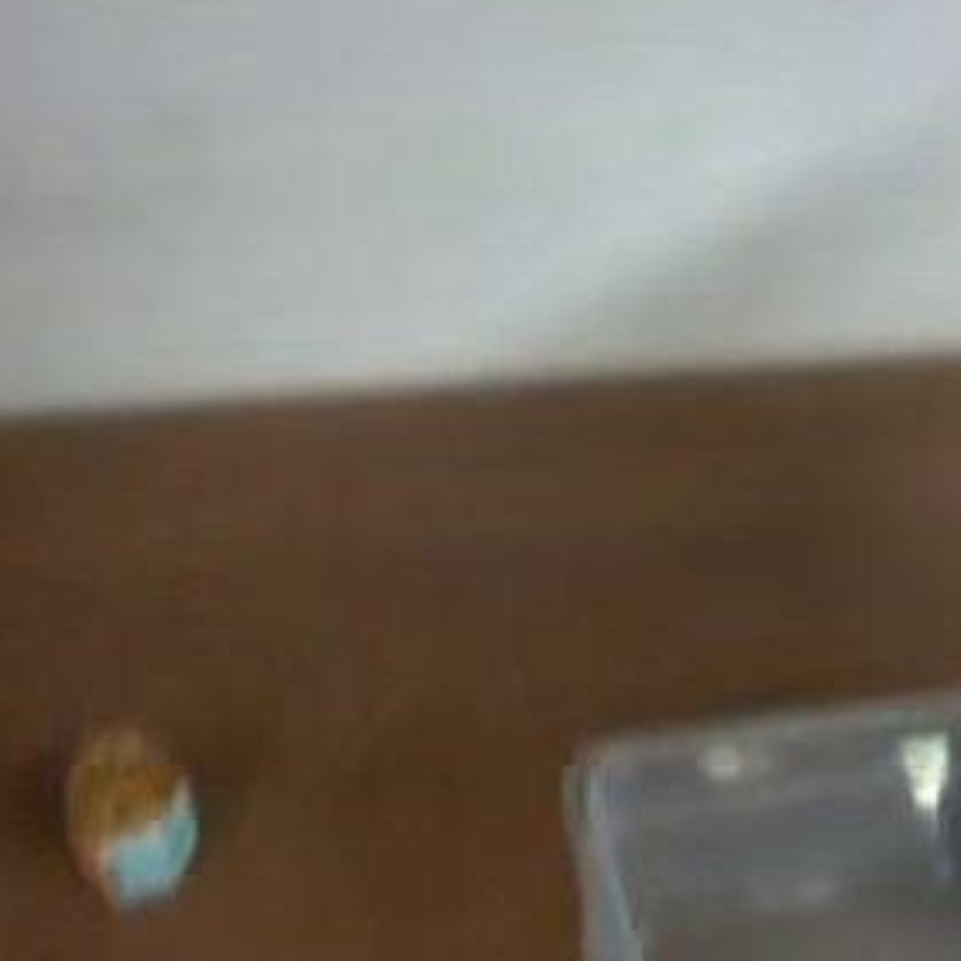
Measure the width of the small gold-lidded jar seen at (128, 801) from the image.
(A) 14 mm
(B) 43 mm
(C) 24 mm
(B) 43 mm
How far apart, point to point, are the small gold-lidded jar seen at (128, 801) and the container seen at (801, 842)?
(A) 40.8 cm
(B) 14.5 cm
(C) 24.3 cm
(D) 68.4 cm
(C) 24.3 cm
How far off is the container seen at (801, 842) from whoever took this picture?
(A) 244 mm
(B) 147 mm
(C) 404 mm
(C) 404 mm
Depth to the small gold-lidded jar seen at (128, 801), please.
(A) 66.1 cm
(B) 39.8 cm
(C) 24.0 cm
(B) 39.8 cm
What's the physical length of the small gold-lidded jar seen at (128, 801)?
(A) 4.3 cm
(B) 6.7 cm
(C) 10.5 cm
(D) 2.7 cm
(B) 6.7 cm
